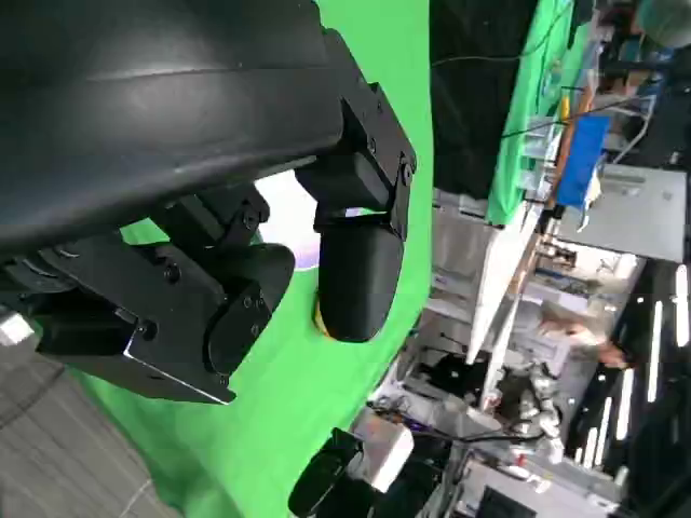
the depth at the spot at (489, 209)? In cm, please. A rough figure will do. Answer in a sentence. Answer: Along the camera's viewing axis, the spot at (489, 209) is 114 centimeters out.
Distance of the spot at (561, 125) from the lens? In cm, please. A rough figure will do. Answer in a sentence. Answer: Measured from the camera, the spot at (561, 125) is 107 centimeters away.
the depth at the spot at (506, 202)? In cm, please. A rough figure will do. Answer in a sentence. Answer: The spot at (506, 202) lies at roughly 110 centimeters from the camera.
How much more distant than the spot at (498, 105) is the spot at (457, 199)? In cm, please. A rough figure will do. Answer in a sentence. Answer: Along the optical axis, the spot at (457, 199) is offset behind the spot at (498, 105) by 22 centimeters.
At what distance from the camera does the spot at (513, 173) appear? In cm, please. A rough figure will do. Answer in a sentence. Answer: In camera coordinates, the spot at (513, 173) has a depth of 104 centimeters.
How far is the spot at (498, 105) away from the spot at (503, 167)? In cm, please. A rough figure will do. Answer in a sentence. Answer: The 3D distance between the spot at (498, 105) and the spot at (503, 167) comes to 15 centimeters.
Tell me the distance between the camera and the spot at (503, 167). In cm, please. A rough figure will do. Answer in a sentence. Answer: From the viewpoint of this photo, the spot at (503, 167) is 105 centimeters away.
